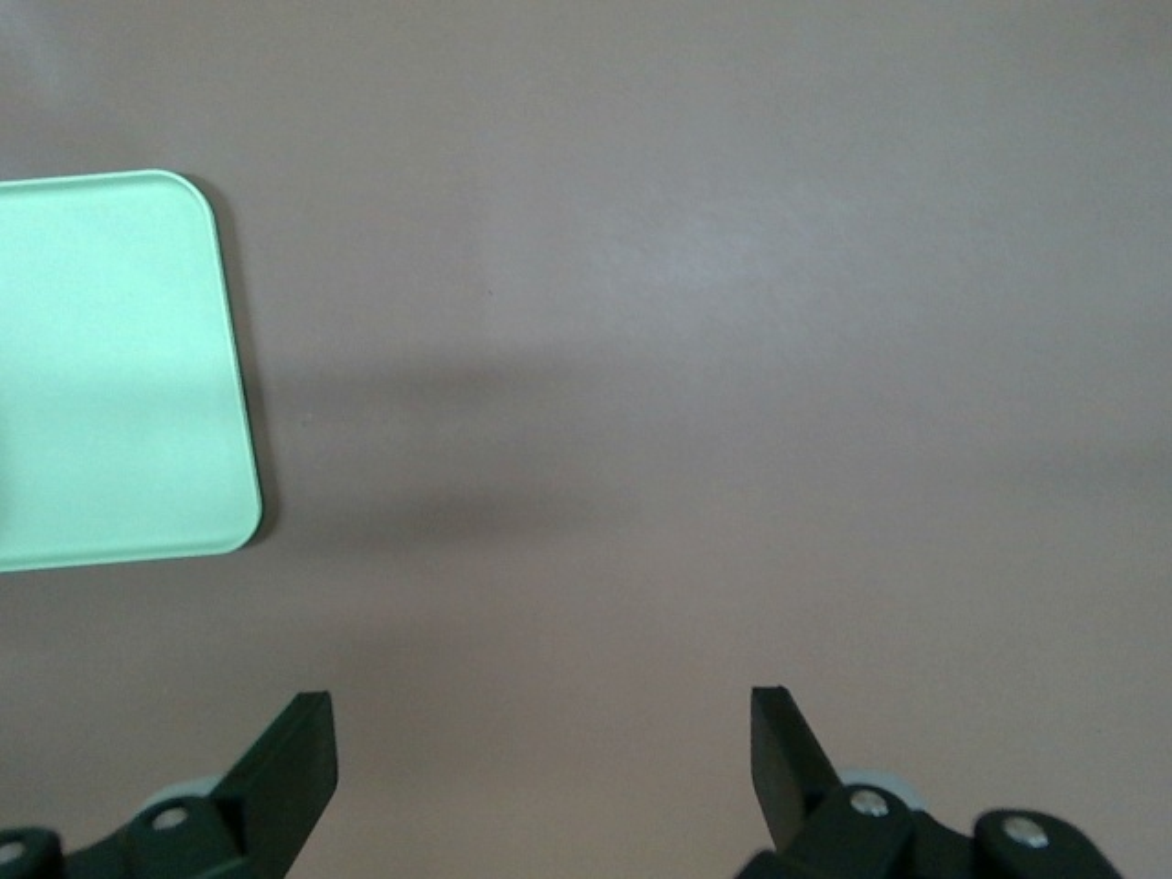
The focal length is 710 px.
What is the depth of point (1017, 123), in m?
0.469
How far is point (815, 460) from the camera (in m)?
0.507
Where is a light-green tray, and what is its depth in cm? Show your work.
Location: (129, 466)
Edge pixels: (100, 174), (132, 559)
Span in pixels = √((132 - 100)² + (559 - 174)²) = 386 px
Real span ≈ 27.0 cm
Distance = focal length × real span / span in pixels = 710 × 27.0 / 386 = 49.7 cm
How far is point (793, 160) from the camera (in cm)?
47.3
